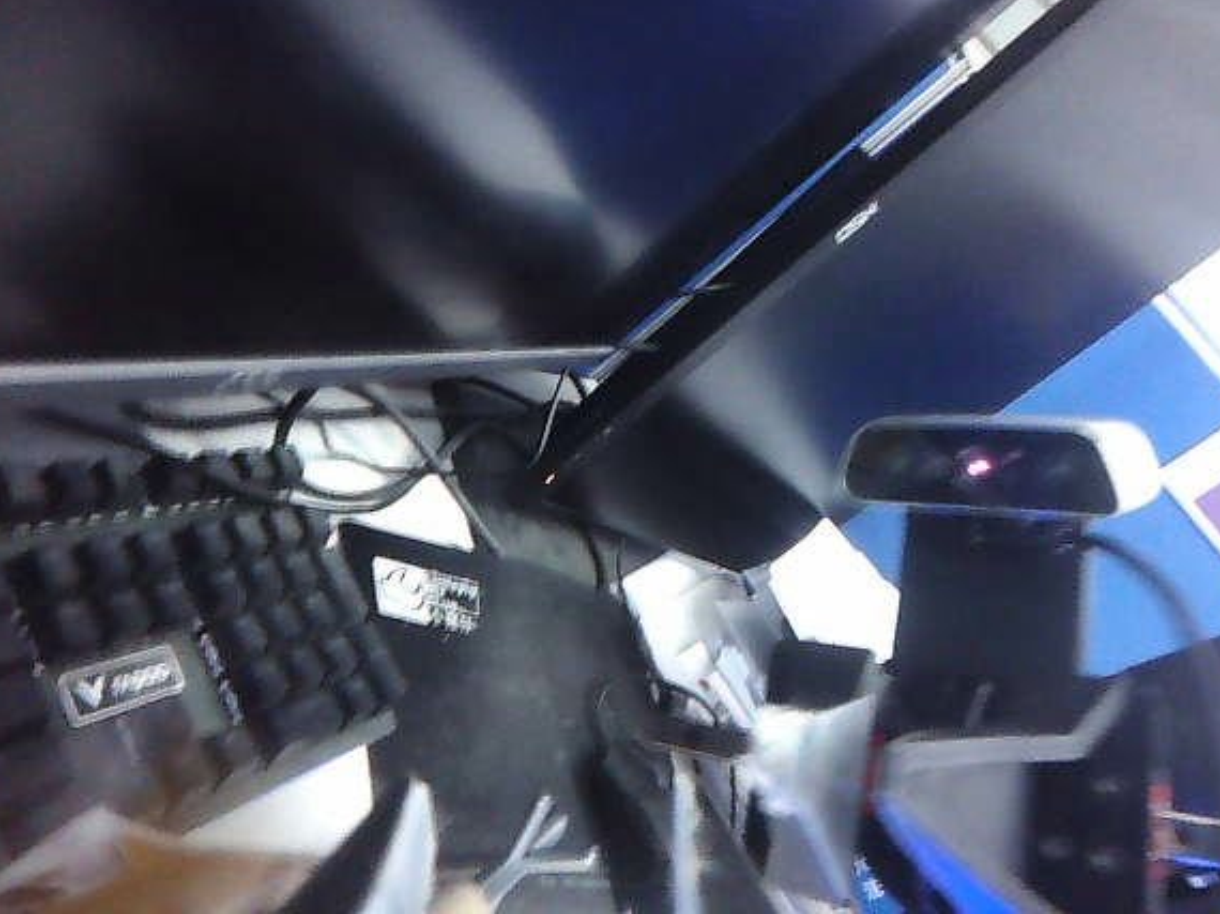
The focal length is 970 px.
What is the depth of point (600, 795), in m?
0.53
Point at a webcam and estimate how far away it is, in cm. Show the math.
Pixel: (1004, 465)
Endpoints: (1001, 515), (1004, 417)
Size in the image = √((1004 − 1001)² + (515 − 417)²) = 98 px
Real size ≈ 2.5 cm
Depth = focal length × real size / size in the image = 970 × 2.5 / 98 = 24.7 cm
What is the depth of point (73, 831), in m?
0.27
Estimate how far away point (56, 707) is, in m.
0.29
